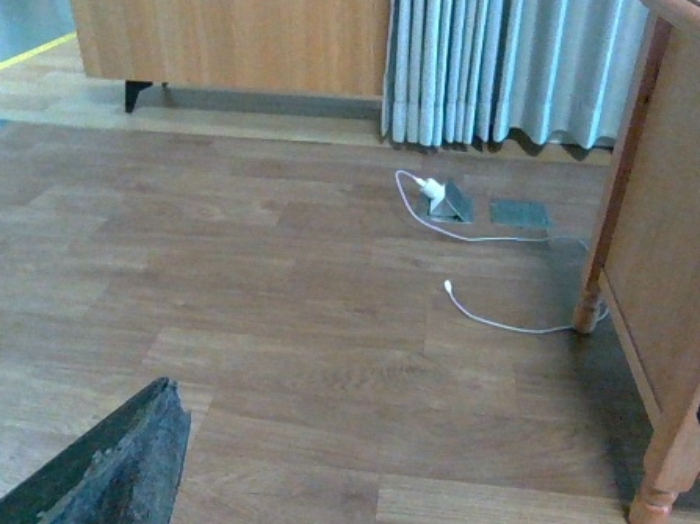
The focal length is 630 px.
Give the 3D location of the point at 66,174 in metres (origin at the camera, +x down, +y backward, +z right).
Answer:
(-0.203, -1.479, -0.658)

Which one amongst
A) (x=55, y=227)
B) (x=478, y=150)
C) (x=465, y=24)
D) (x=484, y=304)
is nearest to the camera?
(x=484, y=304)

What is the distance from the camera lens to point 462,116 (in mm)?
1610

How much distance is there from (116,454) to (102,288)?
3.600 feet

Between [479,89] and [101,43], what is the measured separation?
1047mm

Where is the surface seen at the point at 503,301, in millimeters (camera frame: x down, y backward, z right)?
(69, -1085, 269)

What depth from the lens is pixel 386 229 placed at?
128.8 cm

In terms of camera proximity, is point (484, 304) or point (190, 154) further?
point (190, 154)

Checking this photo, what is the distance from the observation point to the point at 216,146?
64.31 inches

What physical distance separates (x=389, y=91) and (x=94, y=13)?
833 mm

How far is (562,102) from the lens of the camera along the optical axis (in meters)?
1.631

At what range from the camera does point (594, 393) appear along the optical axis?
89.1 cm

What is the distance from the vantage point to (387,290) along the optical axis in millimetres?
1107

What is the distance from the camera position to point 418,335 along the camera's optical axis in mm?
1003

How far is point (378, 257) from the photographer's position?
1199mm

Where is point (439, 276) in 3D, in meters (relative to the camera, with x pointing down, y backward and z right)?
(0.026, -1.144, 0.164)

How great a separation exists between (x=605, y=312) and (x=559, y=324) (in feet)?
0.265

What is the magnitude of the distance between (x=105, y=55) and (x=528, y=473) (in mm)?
1599

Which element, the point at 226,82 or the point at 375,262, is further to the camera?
the point at 226,82

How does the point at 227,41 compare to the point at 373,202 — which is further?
the point at 227,41

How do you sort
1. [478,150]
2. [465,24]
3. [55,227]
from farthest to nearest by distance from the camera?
[478,150]
[465,24]
[55,227]

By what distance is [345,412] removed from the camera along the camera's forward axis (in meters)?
0.860

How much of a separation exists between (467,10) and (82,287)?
104.5 cm
